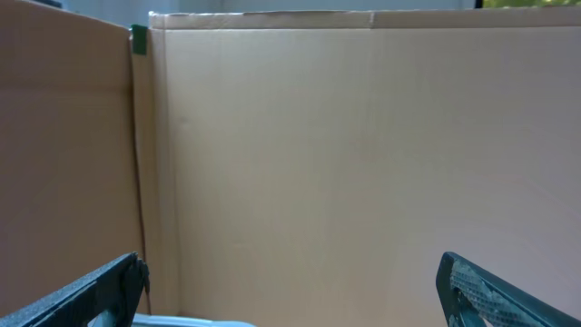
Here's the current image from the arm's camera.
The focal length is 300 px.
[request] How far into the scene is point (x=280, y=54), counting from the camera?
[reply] 63.9 cm
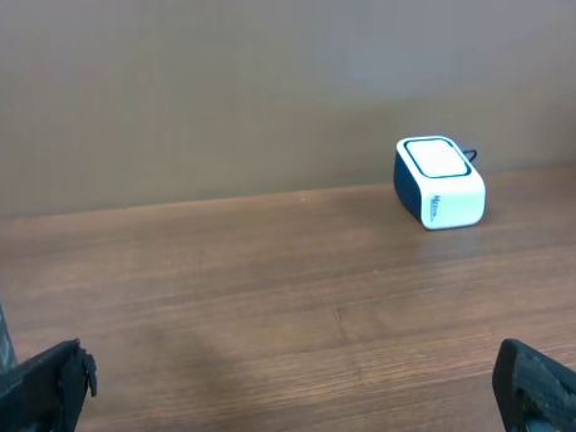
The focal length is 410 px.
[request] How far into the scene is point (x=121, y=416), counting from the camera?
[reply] 29.8 cm
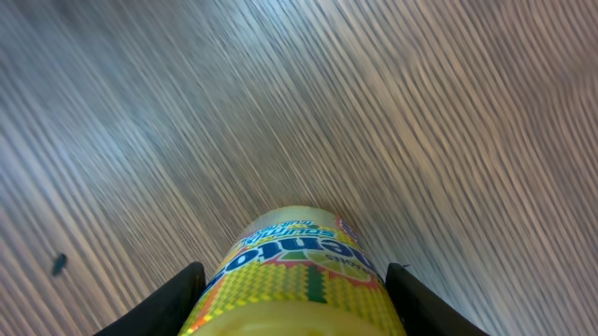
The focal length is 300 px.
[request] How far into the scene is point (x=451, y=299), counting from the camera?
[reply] 12.9 cm
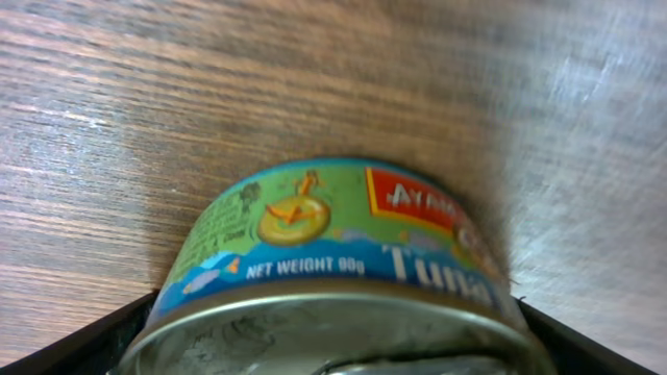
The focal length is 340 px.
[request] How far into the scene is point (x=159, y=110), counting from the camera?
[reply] 6.4 cm
